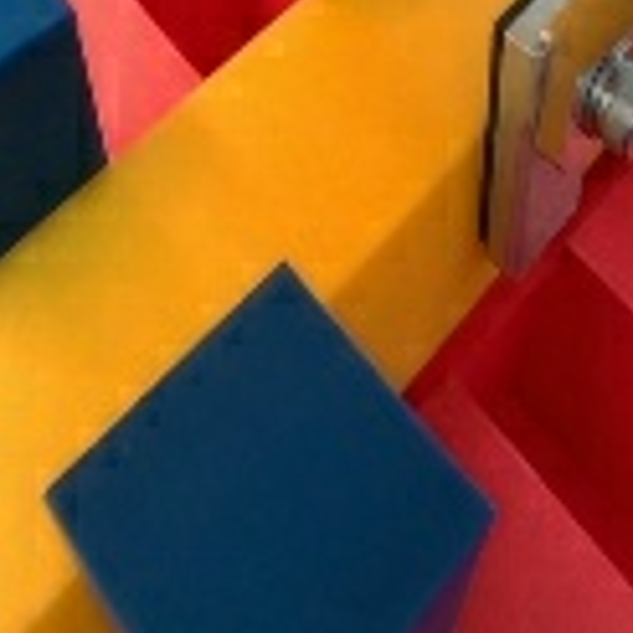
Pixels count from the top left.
1. From the camera, how far is pixel (218, 568)?
Roughly 2.8 inches.
2. Need depth of pixel (162, 249) from the camera.
Close to 4.3 inches.
3. Give me the depth of pixel (249, 347).
Looks like 3.1 inches.
4. please estimate depth for pixel (393, 285)
Approximately 4.7 inches.
